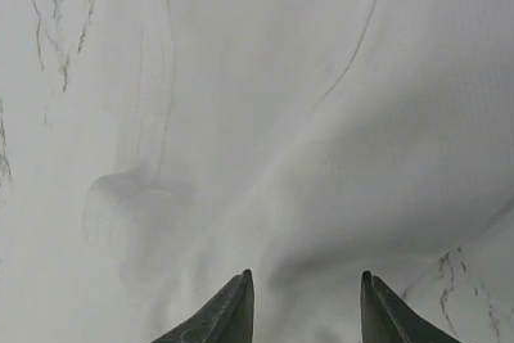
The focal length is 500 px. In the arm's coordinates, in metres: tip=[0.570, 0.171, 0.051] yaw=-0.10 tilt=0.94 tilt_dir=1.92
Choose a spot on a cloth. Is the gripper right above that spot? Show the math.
Cloth: at (345, 84)
Spot straight below the gripper: (348, 273)
Offset right in the image ~ 0.000 m
Offset up in the image ~ 0.063 m
Image right, in the arm's axes = (cos(yaw), sin(yaw)) = (cos(-0.10), sin(-0.10)) = (0.995, -0.100)
Image up, in the arm's axes = (-sin(yaw), cos(yaw)) = (0.100, 0.995)
Move = offset right * image right + offset up * image up = 0.000 * (0.995, -0.100) + 0.063 * (0.100, 0.995) = (0.006, 0.063) m
New position = tip + move = (0.570, 0.171) + (0.006, 0.063) = (0.576, 0.234) m
Distance to move = sqrt(0.006**2 + 0.063**2) = 0.063 m
Lined up (within 0.02 m)? 0.063 >= 0.02, so no
